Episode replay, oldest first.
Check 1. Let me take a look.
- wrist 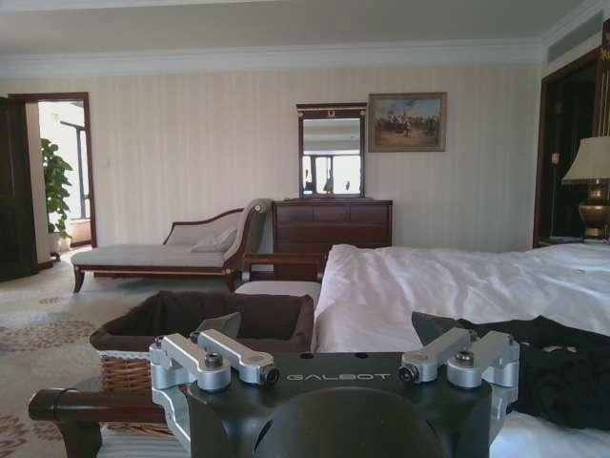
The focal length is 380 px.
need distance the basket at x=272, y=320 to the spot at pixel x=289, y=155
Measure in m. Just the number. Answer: 3.13
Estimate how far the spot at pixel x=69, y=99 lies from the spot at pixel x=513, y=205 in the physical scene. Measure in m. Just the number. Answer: 4.78
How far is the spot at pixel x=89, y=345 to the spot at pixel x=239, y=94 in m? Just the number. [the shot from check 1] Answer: 2.74
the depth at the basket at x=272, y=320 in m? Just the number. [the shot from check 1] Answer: 0.95
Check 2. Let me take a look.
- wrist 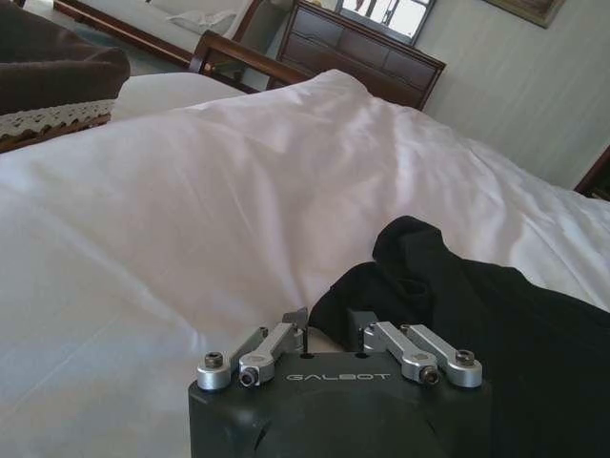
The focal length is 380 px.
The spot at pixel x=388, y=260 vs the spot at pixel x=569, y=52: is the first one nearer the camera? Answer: Yep
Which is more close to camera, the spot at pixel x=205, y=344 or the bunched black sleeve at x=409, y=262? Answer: spot at pixel x=205, y=344
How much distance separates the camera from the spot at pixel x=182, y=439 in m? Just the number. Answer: 0.12
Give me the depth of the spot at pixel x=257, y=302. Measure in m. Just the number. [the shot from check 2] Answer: 0.18
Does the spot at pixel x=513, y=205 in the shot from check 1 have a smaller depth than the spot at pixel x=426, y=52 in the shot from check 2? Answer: Nope
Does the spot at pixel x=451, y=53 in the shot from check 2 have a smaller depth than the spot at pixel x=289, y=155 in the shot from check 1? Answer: Yep
